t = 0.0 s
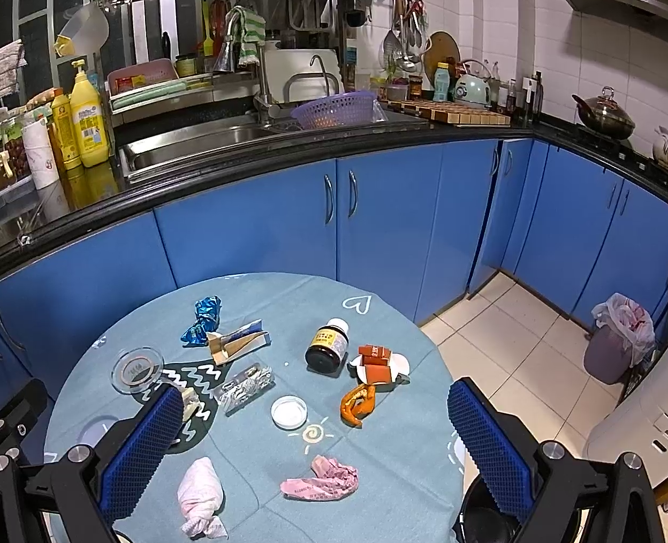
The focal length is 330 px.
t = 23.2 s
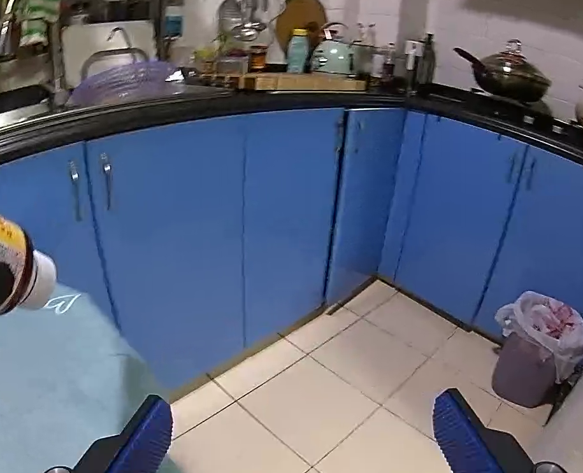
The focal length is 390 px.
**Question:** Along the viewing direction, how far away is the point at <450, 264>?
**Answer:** 135.1 centimeters

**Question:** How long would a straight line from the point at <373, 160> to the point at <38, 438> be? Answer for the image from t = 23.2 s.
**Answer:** 119.5 centimeters

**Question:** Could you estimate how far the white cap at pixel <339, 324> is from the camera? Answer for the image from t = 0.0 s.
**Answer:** 41.7 centimeters

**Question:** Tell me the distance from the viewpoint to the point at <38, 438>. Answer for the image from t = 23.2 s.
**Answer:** 25.4 centimeters

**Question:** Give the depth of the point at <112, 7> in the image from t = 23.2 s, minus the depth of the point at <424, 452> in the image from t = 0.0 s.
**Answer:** 67.0 centimeters

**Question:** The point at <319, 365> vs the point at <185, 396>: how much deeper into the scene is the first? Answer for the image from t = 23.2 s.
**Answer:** 15.7 centimeters

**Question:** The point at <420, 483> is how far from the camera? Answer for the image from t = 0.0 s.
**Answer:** 27.4 centimeters

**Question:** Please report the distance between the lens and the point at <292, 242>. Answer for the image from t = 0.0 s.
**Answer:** 67.8 centimeters

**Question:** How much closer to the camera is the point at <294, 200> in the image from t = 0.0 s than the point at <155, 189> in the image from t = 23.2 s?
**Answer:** 11.9 centimeters

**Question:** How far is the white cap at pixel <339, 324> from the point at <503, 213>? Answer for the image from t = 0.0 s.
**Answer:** 116.4 centimeters

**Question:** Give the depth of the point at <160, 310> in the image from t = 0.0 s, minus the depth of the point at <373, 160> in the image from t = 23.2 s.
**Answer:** -76.6 centimeters

